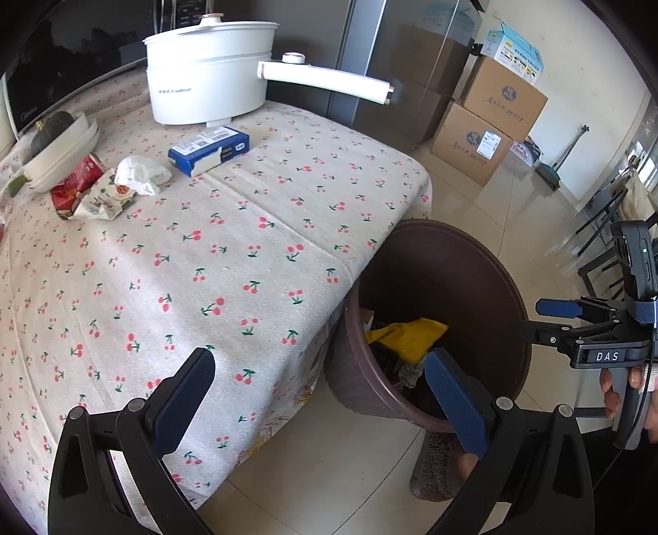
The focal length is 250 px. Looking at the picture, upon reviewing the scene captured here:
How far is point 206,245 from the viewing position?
0.196m

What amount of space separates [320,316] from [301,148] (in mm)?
237

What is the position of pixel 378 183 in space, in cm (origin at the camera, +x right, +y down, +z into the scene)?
(6.8, -11.3, 28.3)

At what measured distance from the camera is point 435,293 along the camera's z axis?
15.51 inches

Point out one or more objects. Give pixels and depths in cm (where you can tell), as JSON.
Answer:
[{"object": "crumpled tissue", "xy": [140, 175], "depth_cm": 19.0}, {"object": "blue box", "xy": [209, 150], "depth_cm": 24.1}, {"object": "red wrapper", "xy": [76, 183]}, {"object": "cherry-print table", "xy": [230, 255], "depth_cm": 19.2}]

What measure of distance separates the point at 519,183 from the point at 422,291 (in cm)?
164.3

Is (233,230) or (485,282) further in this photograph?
(485,282)

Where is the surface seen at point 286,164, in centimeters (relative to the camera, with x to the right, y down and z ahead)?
(-4.3, -13.5, 27.9)

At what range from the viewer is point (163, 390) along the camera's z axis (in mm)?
70

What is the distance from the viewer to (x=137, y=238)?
0.188 m

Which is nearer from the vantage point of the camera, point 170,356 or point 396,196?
point 170,356

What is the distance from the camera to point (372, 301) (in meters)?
0.445

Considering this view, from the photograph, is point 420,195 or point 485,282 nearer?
point 485,282

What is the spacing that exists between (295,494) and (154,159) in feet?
1.904

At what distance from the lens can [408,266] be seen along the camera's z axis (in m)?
0.366

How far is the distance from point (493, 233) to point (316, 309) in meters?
0.979

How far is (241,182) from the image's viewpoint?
0.813 ft

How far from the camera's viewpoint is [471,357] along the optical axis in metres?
0.351
